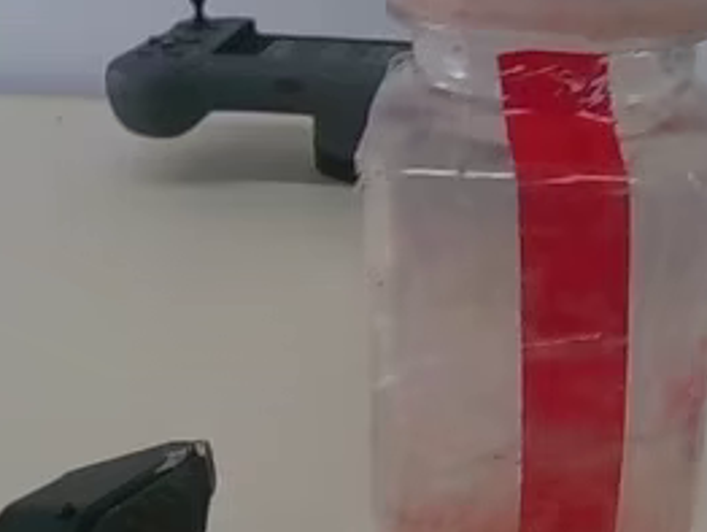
Input: Report the depth value at pixel (192, 98). (Unit: cm) Roughly is fine. Digits only.
Output: 48
Input: Report the depth value at pixel (603, 390). (Unit: cm) Roughly is fine. Digits only.
Output: 12
Input: Report the depth value at pixel (470, 44). (Unit: cm) Roughly is fine. Digits only.
Output: 12
Input: Report the depth value at pixel (400, 98). (Unit: cm) Roughly is fine. Digits only.
Output: 13
Input: Report the depth value at pixel (659, 355). (Unit: cm) Roughly is fine. Digits only.
Output: 12
Input: Report the depth value at pixel (384, 225). (Unit: cm) Roughly is fine. Digits only.
Output: 12
Input: What's the camera's distance to pixel (648, 392), in cm? Roughly is fine. Digits only.
Output: 12
